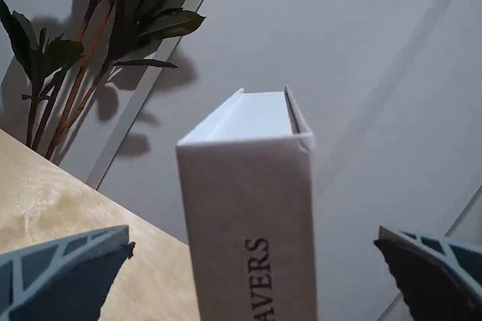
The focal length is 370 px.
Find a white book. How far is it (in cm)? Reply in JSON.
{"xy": [247, 159], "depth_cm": 8.0}
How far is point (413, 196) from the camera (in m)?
1.367
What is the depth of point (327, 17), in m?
1.459
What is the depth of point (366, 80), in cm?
148.6
